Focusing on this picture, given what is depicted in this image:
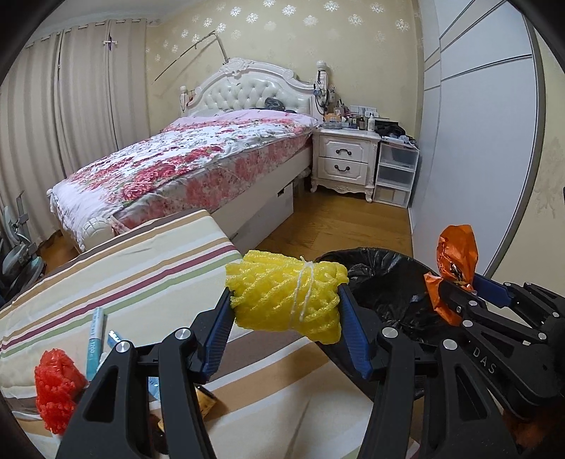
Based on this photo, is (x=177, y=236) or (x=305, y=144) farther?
(x=305, y=144)

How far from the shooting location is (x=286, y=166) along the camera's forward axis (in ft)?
4.391

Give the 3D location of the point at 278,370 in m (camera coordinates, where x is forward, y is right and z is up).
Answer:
(0.151, -0.005, -0.107)

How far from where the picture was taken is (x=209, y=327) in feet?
0.252

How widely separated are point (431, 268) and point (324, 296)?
36.31 inches

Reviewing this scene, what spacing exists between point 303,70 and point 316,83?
0.238 metres

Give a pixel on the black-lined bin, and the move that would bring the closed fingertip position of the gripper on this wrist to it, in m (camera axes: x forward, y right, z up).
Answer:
(388, 282), offset (0.226, 0.188, -0.048)

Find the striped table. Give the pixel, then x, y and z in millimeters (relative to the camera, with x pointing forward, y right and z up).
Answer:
[148,261], at (257, -190, -34)

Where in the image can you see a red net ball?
(57, 385)

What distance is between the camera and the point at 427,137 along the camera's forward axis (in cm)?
115.2

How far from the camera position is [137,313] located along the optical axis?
0.190 m

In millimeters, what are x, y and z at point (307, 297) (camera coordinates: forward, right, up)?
(106, 11, -30)

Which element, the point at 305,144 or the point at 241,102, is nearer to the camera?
the point at 305,144

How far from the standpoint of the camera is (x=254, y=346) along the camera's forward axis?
6.67 inches

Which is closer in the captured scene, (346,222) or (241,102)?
(346,222)

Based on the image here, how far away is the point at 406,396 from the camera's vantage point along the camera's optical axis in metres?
0.040

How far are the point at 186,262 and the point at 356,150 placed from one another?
1.588 m

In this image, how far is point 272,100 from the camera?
1782 millimetres

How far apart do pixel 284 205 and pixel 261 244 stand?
12.38 inches

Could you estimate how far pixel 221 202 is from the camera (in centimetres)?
84.8
